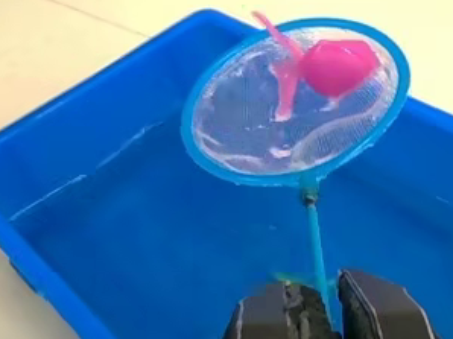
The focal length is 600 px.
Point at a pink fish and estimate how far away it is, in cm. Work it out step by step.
Location: (335, 66)
Endpoints: (272, 65), (368, 45)
Apparent size = √((368 − 272)² + (65 − 45)²) = 98 px
Physical size ≈ 3.0 cm
Depth = focal length × physical size / apparent size = 600 × 3.0 / 98 = 18.4 cm
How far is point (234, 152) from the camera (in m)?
0.190
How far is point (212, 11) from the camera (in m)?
0.371
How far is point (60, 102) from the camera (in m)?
0.343
